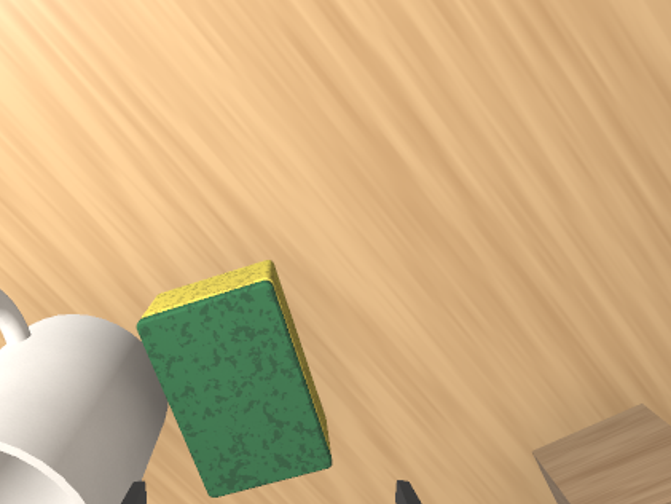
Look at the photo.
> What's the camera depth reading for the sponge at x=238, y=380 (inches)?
Looks like 8.2 in.
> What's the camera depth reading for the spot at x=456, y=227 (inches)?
Looks like 9.5 in.
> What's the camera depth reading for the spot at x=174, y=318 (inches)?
Looks like 7.9 in.
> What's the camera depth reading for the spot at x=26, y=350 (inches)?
Looks like 7.7 in.
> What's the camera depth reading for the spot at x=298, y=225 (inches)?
Looks like 9.2 in.
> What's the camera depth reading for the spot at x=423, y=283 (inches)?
Looks like 9.7 in.
